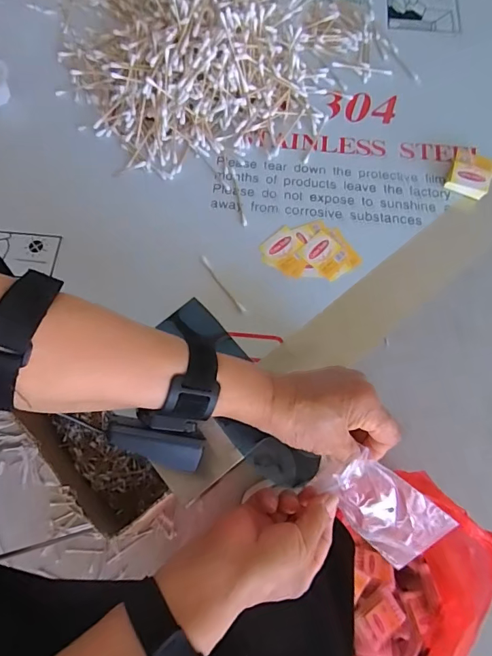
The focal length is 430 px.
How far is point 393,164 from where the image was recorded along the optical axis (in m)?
0.477

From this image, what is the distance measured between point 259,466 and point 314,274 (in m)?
0.193

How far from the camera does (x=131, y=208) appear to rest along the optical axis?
1.496 ft

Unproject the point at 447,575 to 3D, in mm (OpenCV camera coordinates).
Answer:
(276, 339, 585)

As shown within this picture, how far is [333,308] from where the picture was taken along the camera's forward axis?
41.9cm

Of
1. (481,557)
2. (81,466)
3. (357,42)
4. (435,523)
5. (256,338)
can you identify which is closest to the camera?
(435,523)

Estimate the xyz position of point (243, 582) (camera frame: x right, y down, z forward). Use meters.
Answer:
(-0.002, 0.165, 0.277)

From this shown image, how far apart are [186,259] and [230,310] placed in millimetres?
70

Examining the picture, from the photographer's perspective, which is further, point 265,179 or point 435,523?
point 265,179

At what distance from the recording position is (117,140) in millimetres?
478

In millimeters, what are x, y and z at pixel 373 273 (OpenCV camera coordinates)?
(128, -55, 430)

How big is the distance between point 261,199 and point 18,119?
29.9cm

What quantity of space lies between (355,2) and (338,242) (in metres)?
0.357

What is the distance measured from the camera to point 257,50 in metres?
0.457

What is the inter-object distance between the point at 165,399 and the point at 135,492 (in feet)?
1.769

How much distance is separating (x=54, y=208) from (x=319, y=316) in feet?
0.987

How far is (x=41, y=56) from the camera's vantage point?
510 millimetres

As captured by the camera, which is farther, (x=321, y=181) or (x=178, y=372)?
(x=321, y=181)

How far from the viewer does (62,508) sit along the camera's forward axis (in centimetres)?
76.5

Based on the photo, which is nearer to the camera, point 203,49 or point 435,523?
point 435,523

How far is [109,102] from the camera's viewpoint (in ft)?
1.619

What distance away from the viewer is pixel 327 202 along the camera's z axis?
0.459m

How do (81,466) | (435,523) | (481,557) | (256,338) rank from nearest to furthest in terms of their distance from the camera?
1. (435,523)
2. (256,338)
3. (481,557)
4. (81,466)
